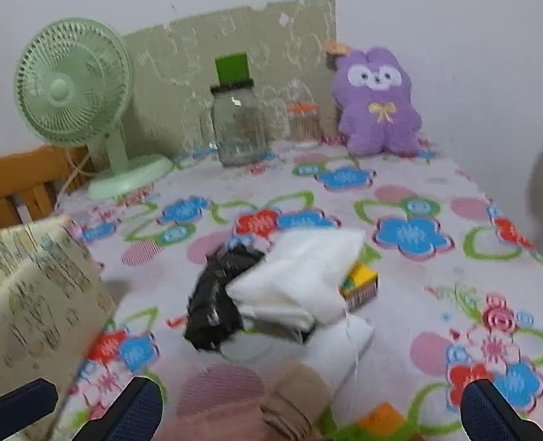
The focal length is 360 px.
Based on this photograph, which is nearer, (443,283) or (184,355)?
(184,355)

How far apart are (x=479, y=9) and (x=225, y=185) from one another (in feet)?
1.960

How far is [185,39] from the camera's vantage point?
0.639m

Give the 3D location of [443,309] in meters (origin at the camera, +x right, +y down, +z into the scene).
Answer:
(0.127, 0.064, 0.240)

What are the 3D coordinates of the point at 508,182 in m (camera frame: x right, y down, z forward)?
(0.533, -0.108, 0.701)

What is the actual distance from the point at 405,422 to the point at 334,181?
1.219 ft

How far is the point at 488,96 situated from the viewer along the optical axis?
624 millimetres

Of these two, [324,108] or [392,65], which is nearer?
[392,65]

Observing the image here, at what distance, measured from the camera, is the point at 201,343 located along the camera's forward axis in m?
0.242

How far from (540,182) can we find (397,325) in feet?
2.397

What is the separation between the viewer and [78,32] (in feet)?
1.433

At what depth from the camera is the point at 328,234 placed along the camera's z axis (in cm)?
25.5

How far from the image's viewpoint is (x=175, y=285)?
12.76 inches

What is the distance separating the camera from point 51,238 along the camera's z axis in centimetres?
23.5

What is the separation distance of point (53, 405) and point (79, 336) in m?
0.108

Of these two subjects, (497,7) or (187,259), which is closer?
(187,259)

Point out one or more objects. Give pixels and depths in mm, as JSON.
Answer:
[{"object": "folded white cloth", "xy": [296, 282], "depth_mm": 212}, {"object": "purple plush", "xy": [378, 103], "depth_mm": 545}, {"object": "beige rolled sock", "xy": [296, 399], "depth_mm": 171}, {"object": "pink cloth", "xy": [214, 434], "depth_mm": 172}, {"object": "yellow patterned fabric box", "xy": [8, 311], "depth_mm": 178}]

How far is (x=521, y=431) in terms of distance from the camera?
63 millimetres
